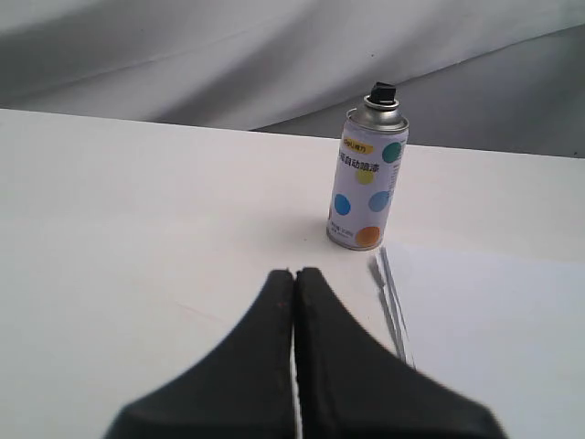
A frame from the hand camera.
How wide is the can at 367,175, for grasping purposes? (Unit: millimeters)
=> Roughly 59 millimeters.
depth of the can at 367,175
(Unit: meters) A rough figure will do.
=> Roughly 0.41 meters.
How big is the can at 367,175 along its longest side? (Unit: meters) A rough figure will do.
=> Roughly 0.16 meters.
